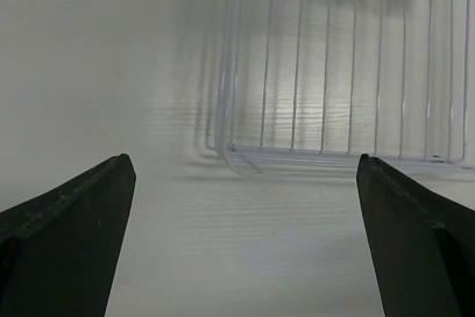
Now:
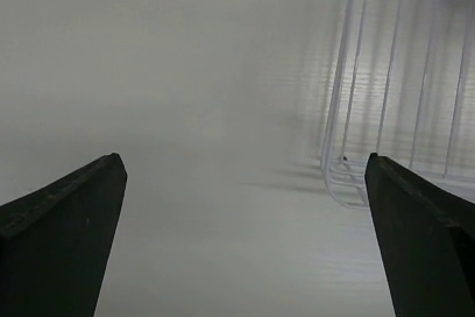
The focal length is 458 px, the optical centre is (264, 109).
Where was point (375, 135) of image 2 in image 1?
[259, 122]
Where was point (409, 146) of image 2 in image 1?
[289, 129]
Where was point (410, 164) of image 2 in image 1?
[291, 147]
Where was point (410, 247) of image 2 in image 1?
on the gripper
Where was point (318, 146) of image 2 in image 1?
[208, 136]
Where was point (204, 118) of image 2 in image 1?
[92, 117]
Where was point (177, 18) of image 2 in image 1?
[57, 18]
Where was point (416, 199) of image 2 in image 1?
on the gripper
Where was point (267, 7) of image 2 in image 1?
[149, 7]
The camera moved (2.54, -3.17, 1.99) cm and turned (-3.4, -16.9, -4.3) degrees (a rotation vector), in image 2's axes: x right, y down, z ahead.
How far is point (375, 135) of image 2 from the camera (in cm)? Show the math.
Same point in image 1: (259, 122)
Lens distortion: small
With the camera's turn undone = (259, 122) rotated by (3.4, 16.9, 4.3) degrees = (398, 99)
Parallax in y = 99 - 135 = -36 px
Pixels from centre = 99 - 109 = -10 px
Depth = (focal length * move down - pixels from centre * move ahead) / parallax = (458 * (-3.17) - (-10) * 1.99) / (-36) = (-1451.86 - (-19.9)) / (-36) = -1431.96 / (-36) = 39.8 cm
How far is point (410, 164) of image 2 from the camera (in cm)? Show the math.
Same point in image 1: (291, 147)
Lens distortion: small
With the camera's turn undone = (291, 147) rotated by (3.4, 16.9, 4.3) degrees = (431, 128)
Parallax in y = 128 - 164 = -36 px
Pixels from centre = 128 - 109 = 19 px
Depth = (focal length * move down - pixels from centre * move ahead) / parallax = (458 * (-3.17) - 19 * 1.99) / (-36) = (-1451.86 - 37.81) / (-36) = -1489.67 / (-36) = 41.4 cm
